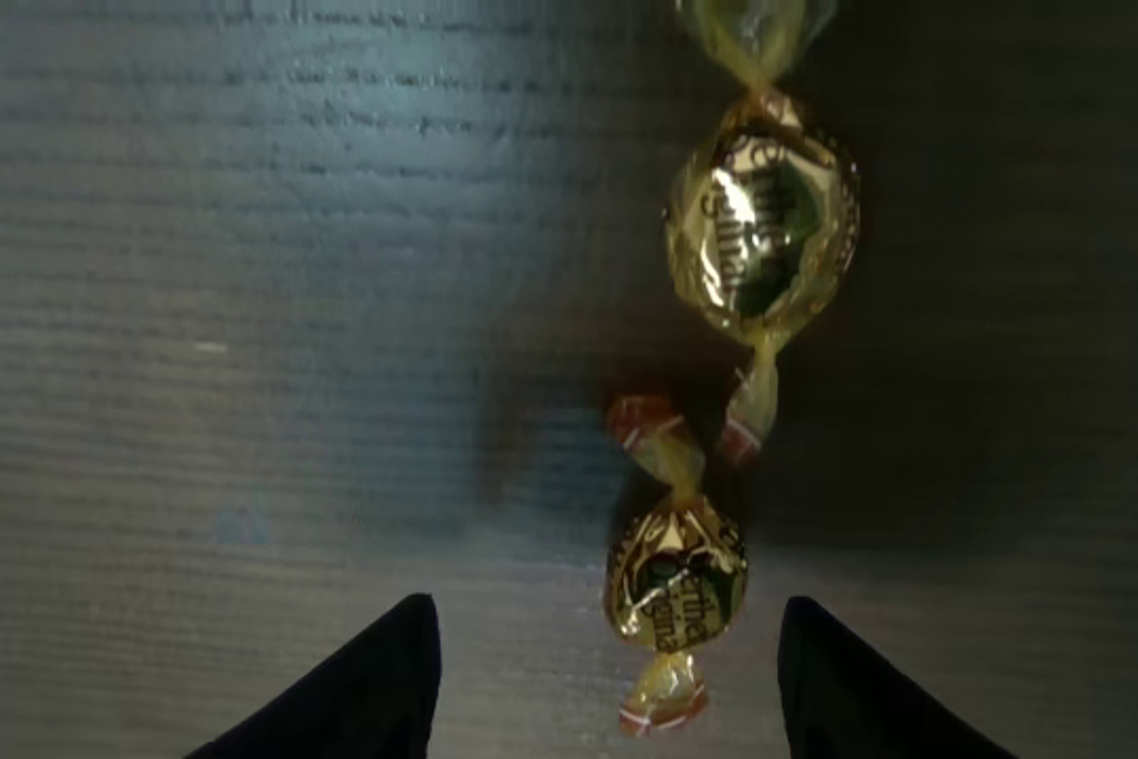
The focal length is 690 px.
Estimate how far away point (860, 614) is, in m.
0.12
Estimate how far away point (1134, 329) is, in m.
0.09
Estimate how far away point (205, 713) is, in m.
0.13
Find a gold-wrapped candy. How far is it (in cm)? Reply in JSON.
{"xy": [677, 555], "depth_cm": 9.7}
